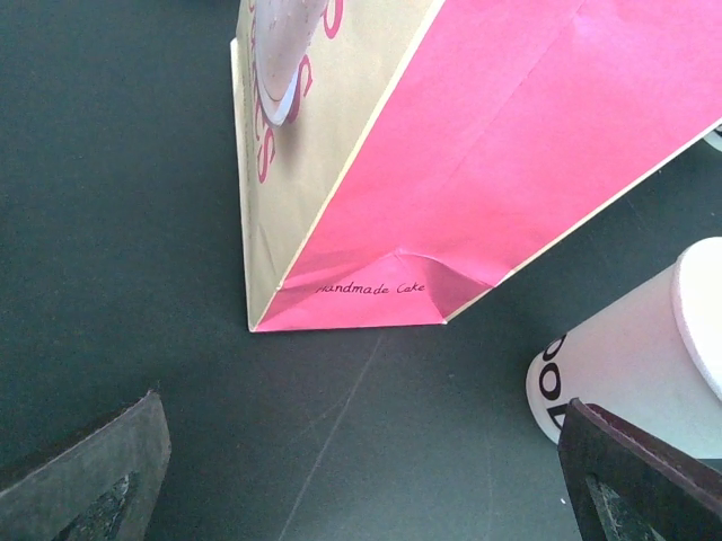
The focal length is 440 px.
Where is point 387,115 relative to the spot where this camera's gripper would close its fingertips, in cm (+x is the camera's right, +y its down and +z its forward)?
(0.5, -6.9, 0.5)

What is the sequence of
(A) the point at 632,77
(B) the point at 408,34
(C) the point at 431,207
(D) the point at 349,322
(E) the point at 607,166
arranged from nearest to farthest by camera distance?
(B) the point at 408,34 < (A) the point at 632,77 < (E) the point at 607,166 < (C) the point at 431,207 < (D) the point at 349,322

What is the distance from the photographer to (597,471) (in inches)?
3.14

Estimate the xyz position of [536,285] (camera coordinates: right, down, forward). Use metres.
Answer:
(0.113, 0.008, 0.288)

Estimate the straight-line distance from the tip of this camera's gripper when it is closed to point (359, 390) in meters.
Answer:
0.125

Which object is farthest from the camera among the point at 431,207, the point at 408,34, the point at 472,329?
the point at 472,329

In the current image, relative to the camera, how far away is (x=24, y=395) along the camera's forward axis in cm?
17.3

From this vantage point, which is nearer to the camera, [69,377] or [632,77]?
[632,77]

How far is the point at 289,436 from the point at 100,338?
3.64 inches

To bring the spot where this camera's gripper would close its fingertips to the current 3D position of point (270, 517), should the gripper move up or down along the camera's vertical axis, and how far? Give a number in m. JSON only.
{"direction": "down", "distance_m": 0.068}

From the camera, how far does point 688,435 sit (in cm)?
16.6

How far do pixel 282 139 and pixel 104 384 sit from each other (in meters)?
0.126

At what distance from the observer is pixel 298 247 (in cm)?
14.8

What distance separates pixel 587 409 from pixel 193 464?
0.157 metres

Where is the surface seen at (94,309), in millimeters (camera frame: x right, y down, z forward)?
(-119, 16, 195)

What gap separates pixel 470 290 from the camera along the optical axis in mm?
214

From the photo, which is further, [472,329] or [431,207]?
[472,329]

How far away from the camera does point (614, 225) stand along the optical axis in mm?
343

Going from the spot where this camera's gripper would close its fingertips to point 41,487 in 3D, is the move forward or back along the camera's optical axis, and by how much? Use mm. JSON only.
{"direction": "back", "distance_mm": 35}

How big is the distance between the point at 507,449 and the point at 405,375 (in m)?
0.065

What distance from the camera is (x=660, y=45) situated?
0.342 feet

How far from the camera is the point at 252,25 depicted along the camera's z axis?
0.221m

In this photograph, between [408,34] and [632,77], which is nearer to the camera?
[408,34]

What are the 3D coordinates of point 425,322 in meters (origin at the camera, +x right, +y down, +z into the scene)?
(0.035, 0.027, 0.246)

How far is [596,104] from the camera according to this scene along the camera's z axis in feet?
0.396

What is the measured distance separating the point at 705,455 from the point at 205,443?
0.663ft

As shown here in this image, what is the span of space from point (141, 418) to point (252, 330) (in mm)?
124
